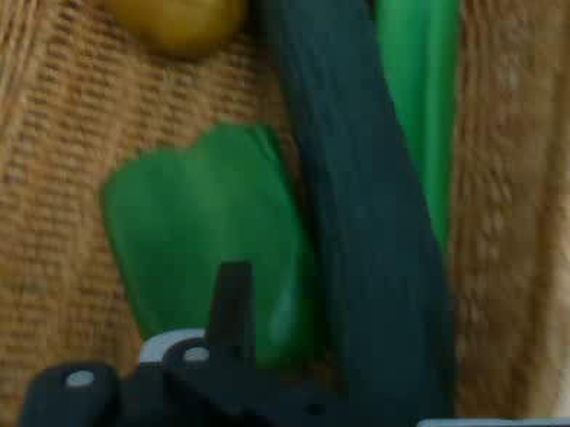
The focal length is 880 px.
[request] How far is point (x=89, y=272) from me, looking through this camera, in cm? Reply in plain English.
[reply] Estimated at 34.5 cm.
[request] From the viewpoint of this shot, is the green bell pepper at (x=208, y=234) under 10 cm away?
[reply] No
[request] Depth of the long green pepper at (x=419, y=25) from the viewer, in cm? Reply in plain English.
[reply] The camera is 31.3 cm from the long green pepper at (x=419, y=25).
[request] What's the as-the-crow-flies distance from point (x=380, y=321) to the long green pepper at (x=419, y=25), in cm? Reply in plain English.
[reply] Roughly 12.0 cm in a straight line.
